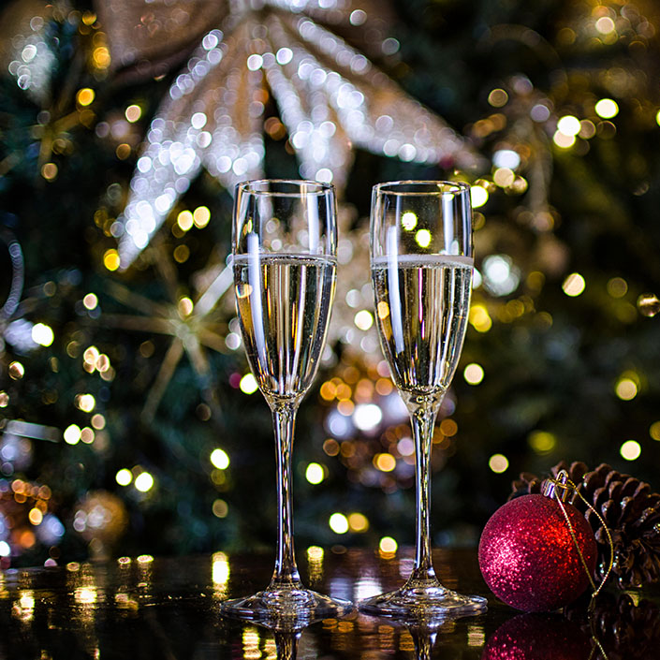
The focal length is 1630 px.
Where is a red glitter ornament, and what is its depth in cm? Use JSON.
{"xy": [536, 553], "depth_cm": 79.6}
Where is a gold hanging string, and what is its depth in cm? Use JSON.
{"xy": [570, 490], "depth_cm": 87.0}
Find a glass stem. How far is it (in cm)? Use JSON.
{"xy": [284, 495], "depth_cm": 81.4}
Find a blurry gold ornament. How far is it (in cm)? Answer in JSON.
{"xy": [100, 520], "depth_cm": 157.4}
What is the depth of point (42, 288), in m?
1.567
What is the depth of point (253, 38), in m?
1.601
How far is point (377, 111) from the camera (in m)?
1.584
